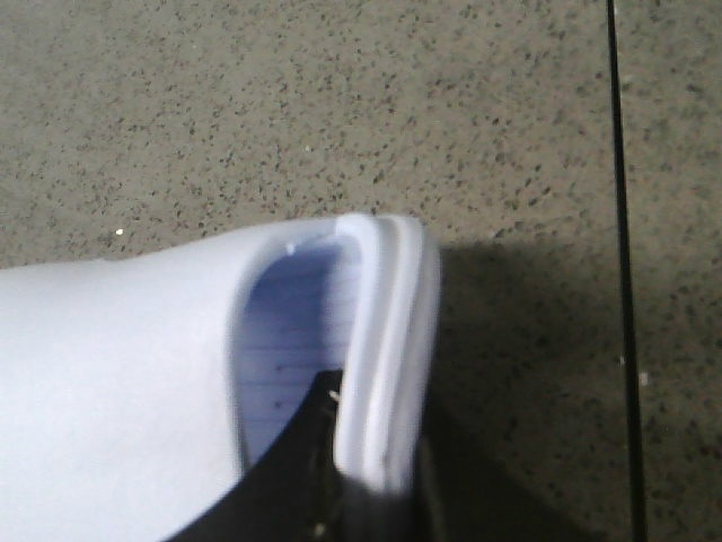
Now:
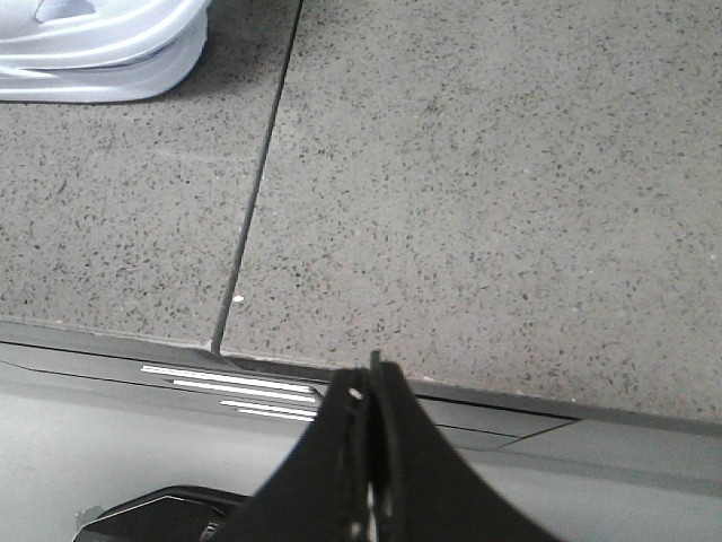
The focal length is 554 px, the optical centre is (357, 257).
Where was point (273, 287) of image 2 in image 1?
out of view
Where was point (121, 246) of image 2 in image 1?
out of view
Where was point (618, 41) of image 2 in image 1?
out of view
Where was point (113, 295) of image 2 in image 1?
out of view
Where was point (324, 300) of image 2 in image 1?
out of view
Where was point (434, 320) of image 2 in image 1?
out of view
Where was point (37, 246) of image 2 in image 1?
out of view
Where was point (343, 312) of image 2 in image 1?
out of view
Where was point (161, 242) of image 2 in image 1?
out of view
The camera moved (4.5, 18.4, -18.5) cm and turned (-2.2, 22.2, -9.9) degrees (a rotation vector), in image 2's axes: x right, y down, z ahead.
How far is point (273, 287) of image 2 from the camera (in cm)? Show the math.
In image 1: out of view, so can't triangulate
Depth by eye ≈ 26.5 cm
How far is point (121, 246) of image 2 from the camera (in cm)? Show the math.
In image 1: out of view, so can't triangulate
Depth by eye ≈ 27.8 cm
